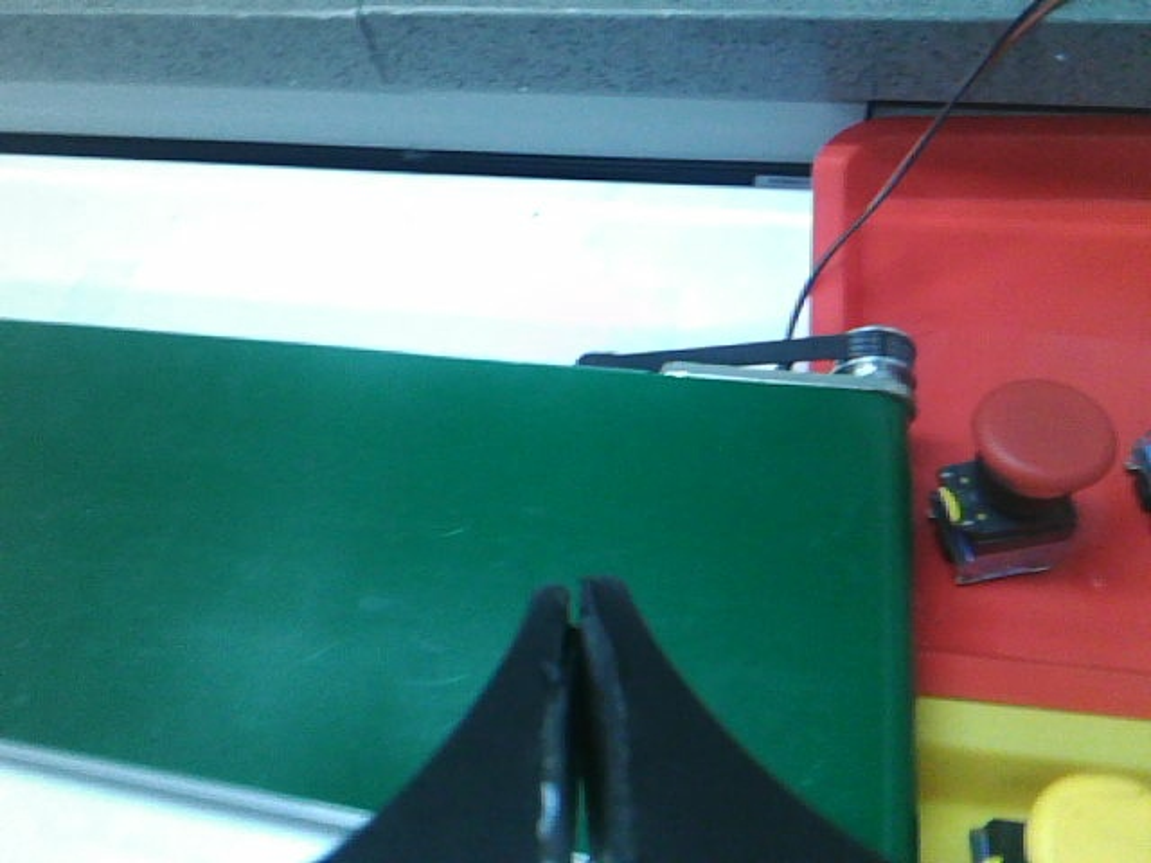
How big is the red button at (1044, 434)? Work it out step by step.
Physical size: about 3.6 cm
Opposite edges: (1044, 380), (1044, 498)
Size in the image = 498 - 380 = 118 px
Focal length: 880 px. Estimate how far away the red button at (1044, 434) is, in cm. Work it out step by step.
Depth = focal length * physical size / size in the image = 880 * 3.6 / 118 = 26.8 cm
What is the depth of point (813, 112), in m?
0.40
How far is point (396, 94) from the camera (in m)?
0.43
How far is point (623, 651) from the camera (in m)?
0.09
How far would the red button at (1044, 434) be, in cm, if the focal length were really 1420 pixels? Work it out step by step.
Depth = focal length * physical size / size in the image = 1420 * 3.6 / 118 = 43.3 cm
